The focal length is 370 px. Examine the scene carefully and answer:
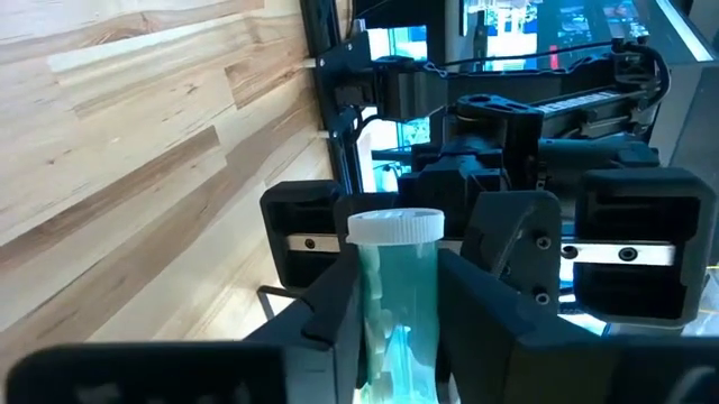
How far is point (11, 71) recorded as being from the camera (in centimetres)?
20.4

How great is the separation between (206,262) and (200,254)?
0.013 metres

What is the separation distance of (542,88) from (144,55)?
42.2 cm

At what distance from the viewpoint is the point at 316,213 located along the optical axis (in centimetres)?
20.6

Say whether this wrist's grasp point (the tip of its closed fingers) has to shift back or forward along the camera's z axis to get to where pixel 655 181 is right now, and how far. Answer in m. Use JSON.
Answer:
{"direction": "forward", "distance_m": 0.047}

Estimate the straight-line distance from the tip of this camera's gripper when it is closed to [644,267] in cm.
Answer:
12.6

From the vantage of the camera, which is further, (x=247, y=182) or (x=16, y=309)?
(x=247, y=182)

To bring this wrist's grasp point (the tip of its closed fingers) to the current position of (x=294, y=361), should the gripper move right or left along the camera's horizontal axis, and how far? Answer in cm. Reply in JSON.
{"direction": "left", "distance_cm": 1.8}

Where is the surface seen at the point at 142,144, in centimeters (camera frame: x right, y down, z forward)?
(-17.6, -4.5, 28.2)

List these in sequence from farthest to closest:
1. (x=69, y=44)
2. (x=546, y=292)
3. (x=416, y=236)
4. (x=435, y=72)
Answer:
(x=435, y=72) > (x=69, y=44) > (x=546, y=292) > (x=416, y=236)

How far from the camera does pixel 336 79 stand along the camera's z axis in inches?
21.08

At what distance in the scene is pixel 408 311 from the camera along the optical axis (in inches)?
3.79

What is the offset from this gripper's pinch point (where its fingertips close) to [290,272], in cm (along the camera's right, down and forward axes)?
(-5.6, 2.3, 10.7)

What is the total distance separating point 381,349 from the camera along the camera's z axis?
0.097 m

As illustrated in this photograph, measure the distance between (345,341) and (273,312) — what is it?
43.0 cm

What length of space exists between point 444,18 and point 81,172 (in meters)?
0.758

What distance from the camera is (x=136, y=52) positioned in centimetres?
27.2

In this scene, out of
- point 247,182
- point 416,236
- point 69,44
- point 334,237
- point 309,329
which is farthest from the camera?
point 247,182

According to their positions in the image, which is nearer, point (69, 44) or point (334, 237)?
point (334, 237)

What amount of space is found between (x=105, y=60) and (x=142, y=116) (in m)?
0.044

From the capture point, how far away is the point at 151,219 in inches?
11.60

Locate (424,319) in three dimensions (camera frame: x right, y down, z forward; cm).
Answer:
(1.5, 3.1, 9.7)

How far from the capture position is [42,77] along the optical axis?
0.218m

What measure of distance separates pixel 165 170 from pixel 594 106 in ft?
1.272

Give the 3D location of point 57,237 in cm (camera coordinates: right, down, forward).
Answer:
(-20.0, 2.3, 23.2)

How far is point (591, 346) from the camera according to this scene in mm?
42

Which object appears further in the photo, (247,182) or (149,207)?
(247,182)
